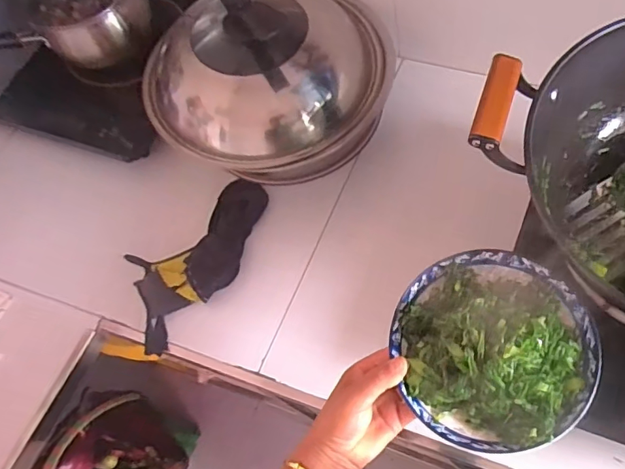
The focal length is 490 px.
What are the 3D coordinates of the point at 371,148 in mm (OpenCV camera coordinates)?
(101, -131, 781)

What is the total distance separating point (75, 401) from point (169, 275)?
0.677 m

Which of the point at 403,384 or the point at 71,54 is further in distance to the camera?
the point at 71,54

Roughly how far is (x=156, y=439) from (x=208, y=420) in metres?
0.138

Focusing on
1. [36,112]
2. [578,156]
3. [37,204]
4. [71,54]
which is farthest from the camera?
[37,204]

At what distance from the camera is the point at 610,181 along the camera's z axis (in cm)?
38.6

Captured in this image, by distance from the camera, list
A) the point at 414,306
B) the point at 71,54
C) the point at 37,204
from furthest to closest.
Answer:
the point at 37,204 > the point at 71,54 > the point at 414,306

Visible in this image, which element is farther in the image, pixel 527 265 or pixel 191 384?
pixel 191 384

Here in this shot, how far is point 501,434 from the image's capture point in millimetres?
374

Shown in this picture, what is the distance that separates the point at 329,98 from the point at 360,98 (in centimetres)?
4.6

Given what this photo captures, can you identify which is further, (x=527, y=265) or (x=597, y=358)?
(x=527, y=265)

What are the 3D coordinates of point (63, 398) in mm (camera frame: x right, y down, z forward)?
(-335, 232, 743)

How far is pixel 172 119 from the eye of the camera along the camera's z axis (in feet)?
2.483

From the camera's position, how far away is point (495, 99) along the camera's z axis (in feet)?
1.373

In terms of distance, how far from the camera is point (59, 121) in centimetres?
99.1

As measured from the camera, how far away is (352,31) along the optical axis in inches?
29.45

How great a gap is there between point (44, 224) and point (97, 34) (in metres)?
0.447

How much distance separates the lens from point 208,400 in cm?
132.2

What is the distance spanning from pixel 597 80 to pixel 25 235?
42.96 inches

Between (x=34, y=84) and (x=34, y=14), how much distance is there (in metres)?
0.145

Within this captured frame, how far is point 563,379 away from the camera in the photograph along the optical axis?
14.83 inches

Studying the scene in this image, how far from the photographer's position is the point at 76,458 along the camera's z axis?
47.93 inches

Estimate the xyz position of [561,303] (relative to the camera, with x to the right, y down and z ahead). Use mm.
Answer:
(229, 62, 412)
